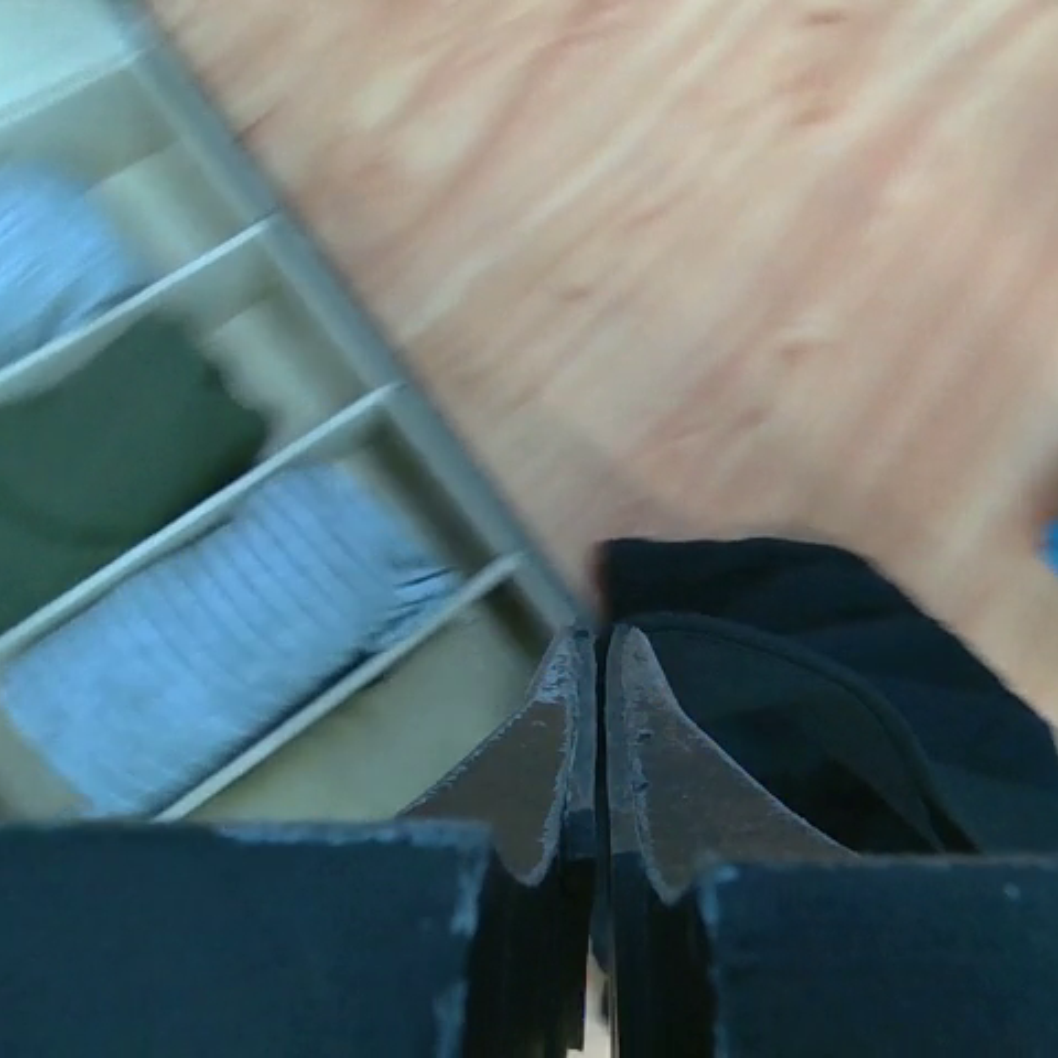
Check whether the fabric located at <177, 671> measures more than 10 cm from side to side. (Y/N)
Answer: N
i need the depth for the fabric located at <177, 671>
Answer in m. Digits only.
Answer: 0.233
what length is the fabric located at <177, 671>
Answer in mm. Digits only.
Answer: 102
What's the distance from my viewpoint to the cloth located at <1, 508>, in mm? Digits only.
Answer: 231
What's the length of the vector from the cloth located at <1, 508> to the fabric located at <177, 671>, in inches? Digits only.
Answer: 2.3
